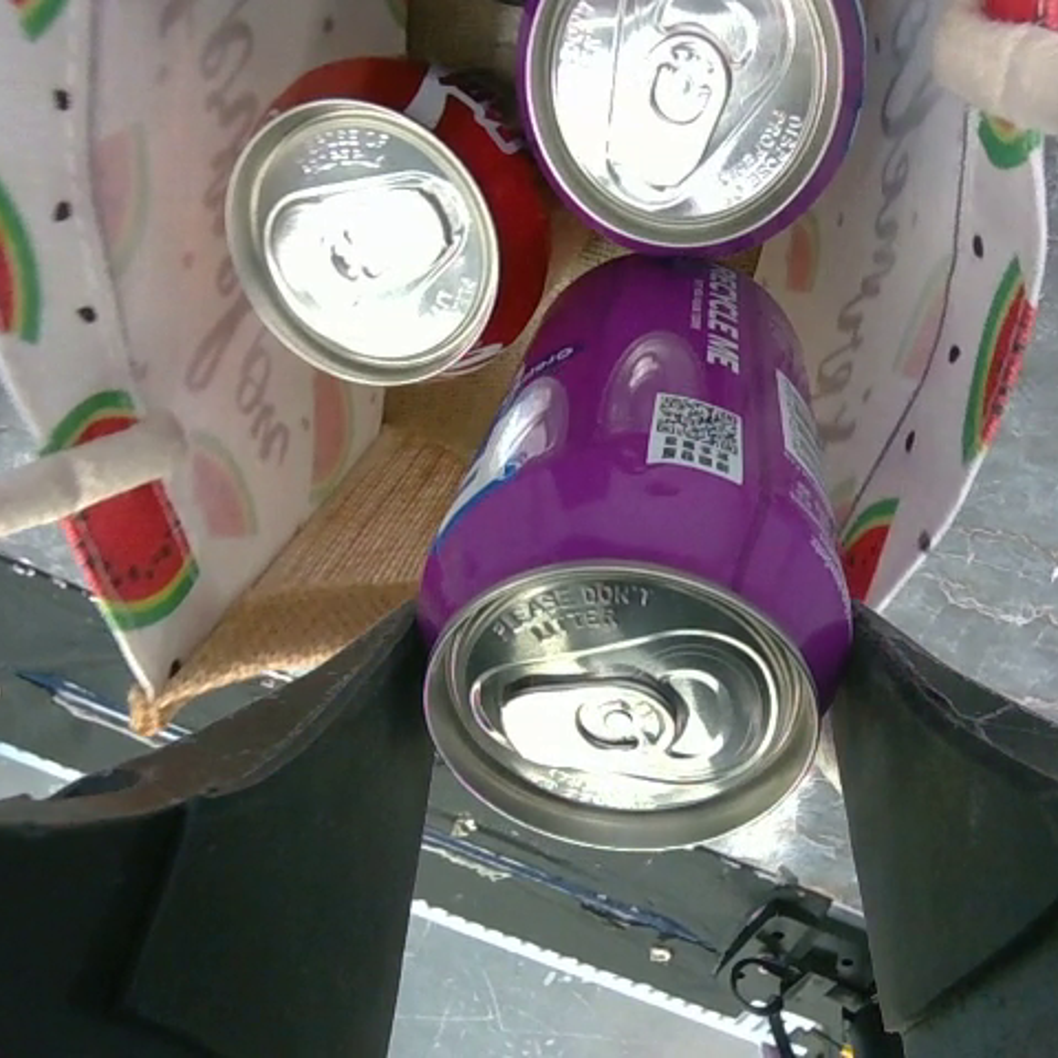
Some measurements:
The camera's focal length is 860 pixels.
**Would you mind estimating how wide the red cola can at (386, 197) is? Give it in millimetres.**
62 mm

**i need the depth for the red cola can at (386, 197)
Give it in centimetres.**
15.9 cm

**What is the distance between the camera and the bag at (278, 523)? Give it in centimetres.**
22.2 cm

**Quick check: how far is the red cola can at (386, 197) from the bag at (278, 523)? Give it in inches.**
3.9 in

